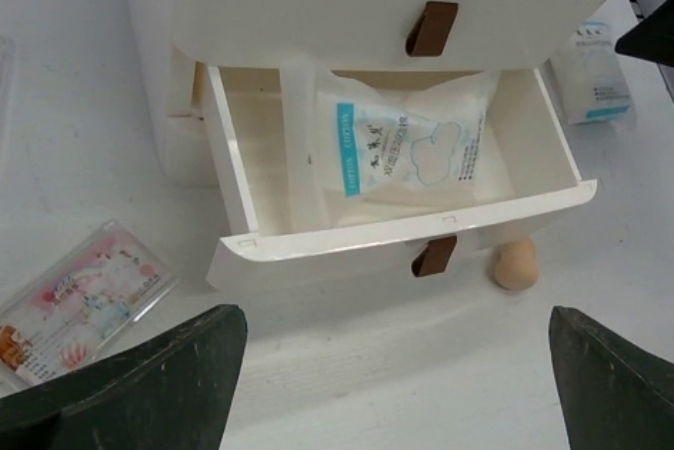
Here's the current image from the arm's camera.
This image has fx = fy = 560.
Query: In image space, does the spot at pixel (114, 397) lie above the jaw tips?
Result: No.
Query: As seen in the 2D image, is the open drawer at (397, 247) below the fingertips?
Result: No.
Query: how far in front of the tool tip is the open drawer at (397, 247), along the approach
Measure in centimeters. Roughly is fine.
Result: Roughly 13 cm.
